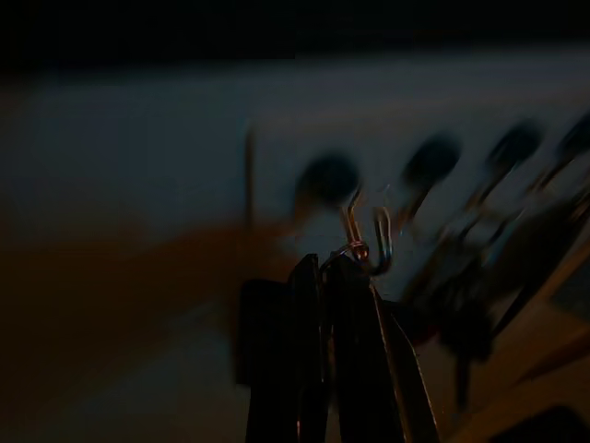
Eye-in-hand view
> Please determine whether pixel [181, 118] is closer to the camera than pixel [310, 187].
yep
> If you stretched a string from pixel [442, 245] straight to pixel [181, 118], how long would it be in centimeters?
13.3
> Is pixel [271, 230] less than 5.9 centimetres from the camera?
nope
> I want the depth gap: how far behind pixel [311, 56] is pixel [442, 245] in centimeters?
7.8
